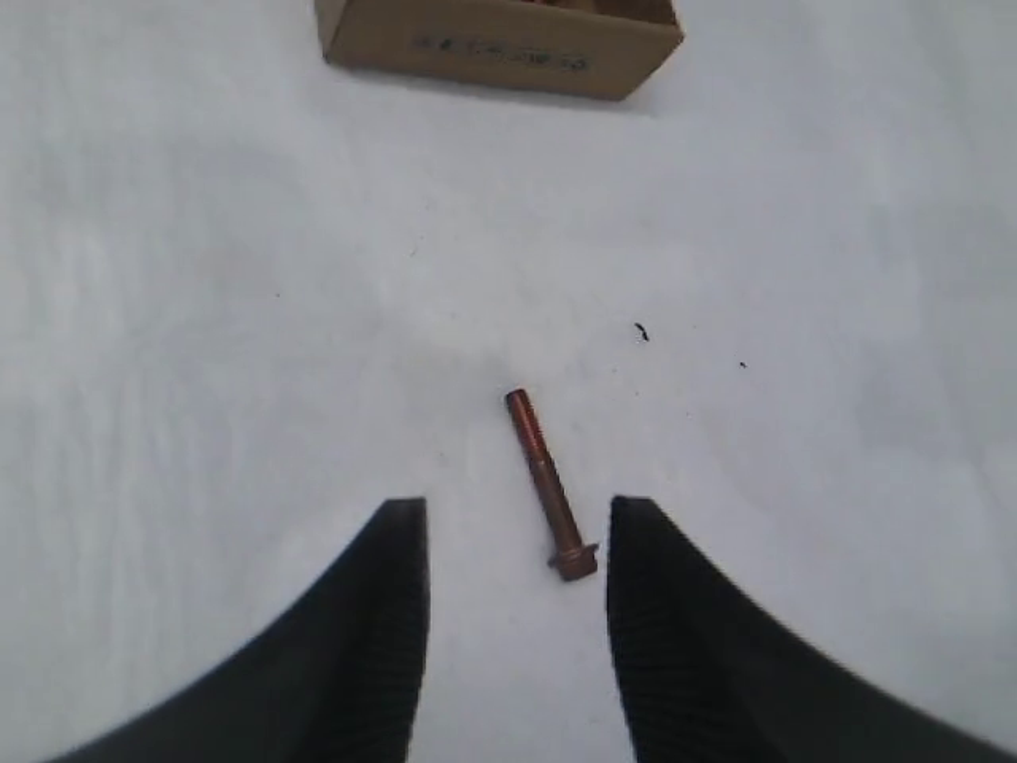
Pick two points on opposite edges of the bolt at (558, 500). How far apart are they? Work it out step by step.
Real size ≈ 6.5 cm
Opposite edges: (533, 406), (579, 577)
Apparent size = sqrt((579 - 533)^2 + (577 - 406)^2) = 177 px
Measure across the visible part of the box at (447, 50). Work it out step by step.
Real size ≈ 14.5 cm
Opposite edges: (323, 50), (672, 50)
Apparent size = 672 - 323 = 349 px
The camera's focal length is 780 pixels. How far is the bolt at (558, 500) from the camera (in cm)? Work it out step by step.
Depth = focal length * real size / apparent size = 780 * 6.5 / 177 = 28.6 cm
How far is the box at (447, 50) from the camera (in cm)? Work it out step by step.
Depth = focal length * real size / apparent size = 780 * 14.5 / 349 = 32.4 cm
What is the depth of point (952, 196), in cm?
47.9
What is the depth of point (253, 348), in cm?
25.6
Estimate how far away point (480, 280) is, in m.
0.305
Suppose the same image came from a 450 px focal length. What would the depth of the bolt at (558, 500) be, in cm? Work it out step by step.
Depth = focal length * real size / apparent size = 450 * 6.5 / 177 = 16.5 cm
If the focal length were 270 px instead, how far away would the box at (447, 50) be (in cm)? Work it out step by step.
Depth = focal length * real size / apparent size = 270 * 14.5 / 349 = 11.2 cm
